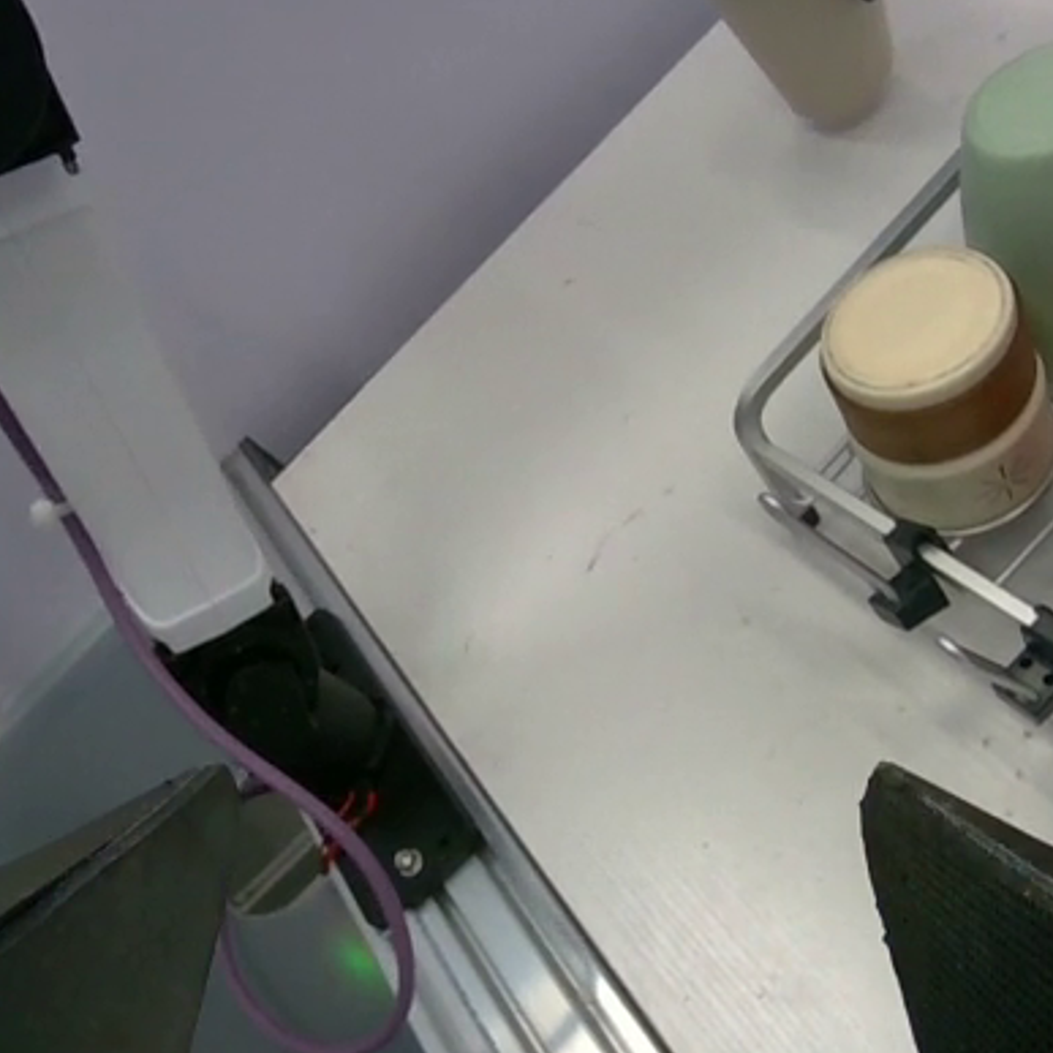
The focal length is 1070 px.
- I need the length of the beige cup at <931, 368>.
- It measures roughly 10 cm.
- How wide do my fingers need to spread to hold the beige cup at <931, 368>?
- Around 7 cm across.
